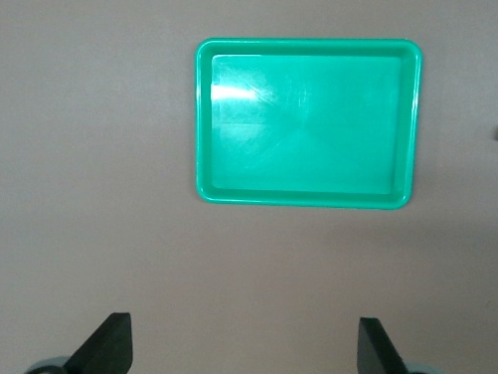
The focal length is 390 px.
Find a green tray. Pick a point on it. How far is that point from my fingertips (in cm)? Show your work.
Where the fingertips would meet: pixel (245, 340), depth ≈ 16.4 cm
Green tray: pixel (307, 120), depth ≈ 60.9 cm
Forward = object depth − fingertip depth = 60.9 − 16.4 = 44.5 cm
Right of the fingertips ≈ 7.0 cm
Down from the fingertips ≈ -17.8 cm
Distance = √(forward² + right² + down²) = √(44.5² + 7.0² + (-17.8)²) = 48.4 cm
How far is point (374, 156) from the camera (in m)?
0.612
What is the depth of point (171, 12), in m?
0.593
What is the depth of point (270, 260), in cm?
65.5
